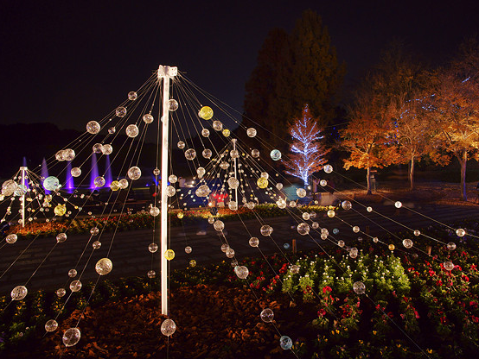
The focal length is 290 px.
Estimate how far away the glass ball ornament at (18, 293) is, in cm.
379.4
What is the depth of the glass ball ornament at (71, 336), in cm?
335.0
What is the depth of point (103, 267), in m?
3.755
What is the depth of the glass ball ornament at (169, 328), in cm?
334.2
